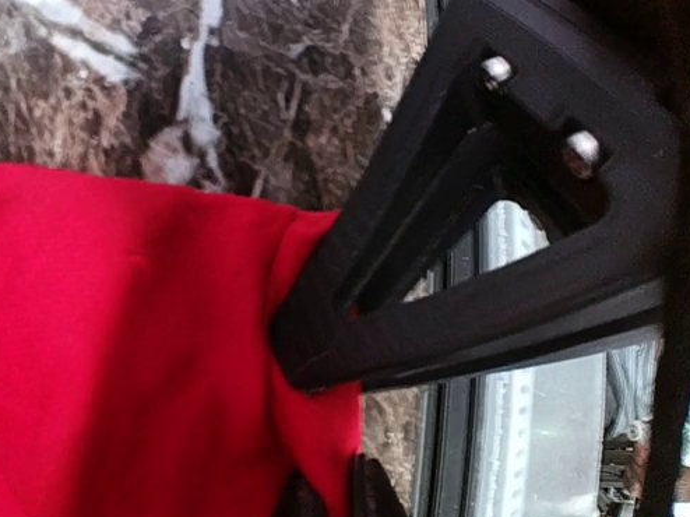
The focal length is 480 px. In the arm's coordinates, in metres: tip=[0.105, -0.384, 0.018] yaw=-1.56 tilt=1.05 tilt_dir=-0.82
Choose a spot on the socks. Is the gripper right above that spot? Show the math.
Socks: pixel (73, 365)
Spot straight below the gripper: (312, 470)
Error right in the image: about -0.053 m
Error up in the image: about 0.026 m
Image right, in the arm's axes = (cos(yaw), sin(yaw)) = (cos(-1.56), sin(-1.56)) = (0.011, -1.000)
Image up, in the arm's axes = (-sin(yaw), cos(yaw)) = (1.000, 0.011)
Move = error right * image right + error up * image up = -0.053 * (0.011, -1.000) + 0.026 * (1.000, 0.011) = (0.025, 0.053) m
New position = tip + move = (0.105, -0.384) + (0.025, 0.053) = (0.130, -0.331) m
Distance to move = sqrt(0.025^2 + 0.053^2) = 0.059 m
Lined up (within 0.02 m)? 0.059 >= 0.02, so no
